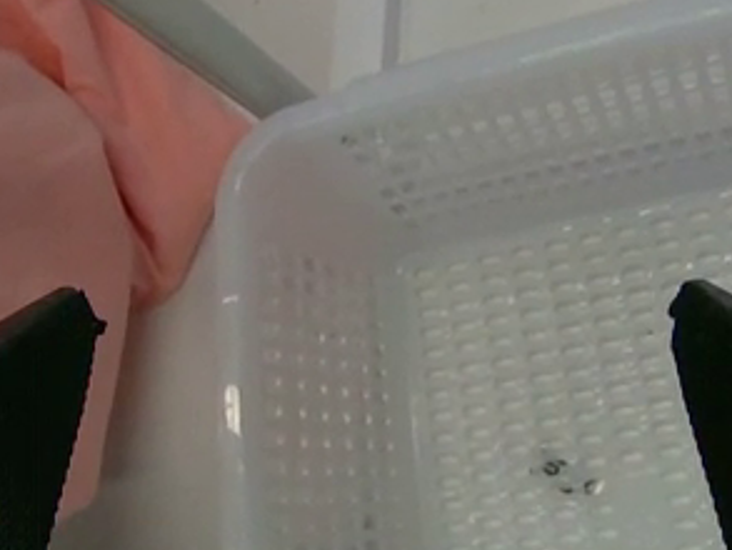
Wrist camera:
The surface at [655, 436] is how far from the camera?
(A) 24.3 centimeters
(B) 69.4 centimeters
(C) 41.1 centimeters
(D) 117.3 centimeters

C

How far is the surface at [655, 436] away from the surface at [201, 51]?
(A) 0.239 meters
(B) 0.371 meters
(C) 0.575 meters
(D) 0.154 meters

A

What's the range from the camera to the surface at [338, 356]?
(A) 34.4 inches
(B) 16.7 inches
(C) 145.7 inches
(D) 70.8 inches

B

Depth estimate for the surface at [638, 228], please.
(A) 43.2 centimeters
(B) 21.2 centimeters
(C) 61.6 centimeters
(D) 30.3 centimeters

A

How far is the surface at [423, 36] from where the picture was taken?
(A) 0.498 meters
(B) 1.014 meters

A

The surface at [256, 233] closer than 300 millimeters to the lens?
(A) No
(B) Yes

A

